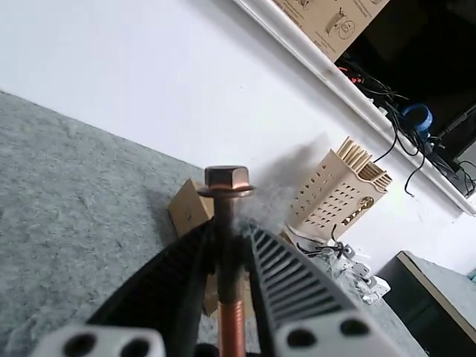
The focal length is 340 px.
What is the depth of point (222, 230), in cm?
11.7
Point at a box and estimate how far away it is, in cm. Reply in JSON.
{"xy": [332, 22], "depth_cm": 52.7}
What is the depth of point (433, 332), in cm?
97.6
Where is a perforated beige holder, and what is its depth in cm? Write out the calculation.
Pixel: (346, 185)
Opposite edges: (296, 233), (370, 159)
Apparent span = sqrt((370 - 296)^2 + (233 - 159)^2) = 105 px
Real span: about 18.4 cm
Depth = focal length * real span / apparent span = 340 * 18.4 / 105 = 59.6 cm
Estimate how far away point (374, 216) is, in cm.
84.8
